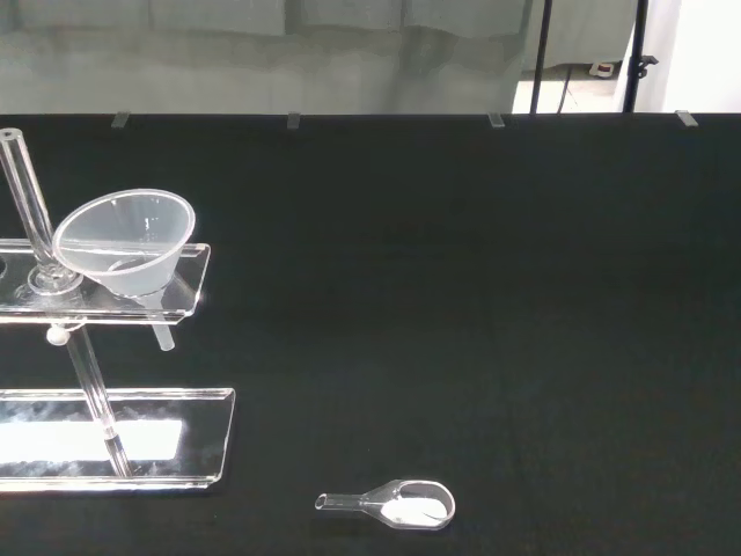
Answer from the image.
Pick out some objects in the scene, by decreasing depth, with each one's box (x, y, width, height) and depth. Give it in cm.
clear glass scoop: [315, 480, 140, 49], 55.5 cm
white plastic funnel: [52, 189, 144, 160], 49.0 cm
clear acrylic stand: [0, 129, 235, 362], 48.2 cm

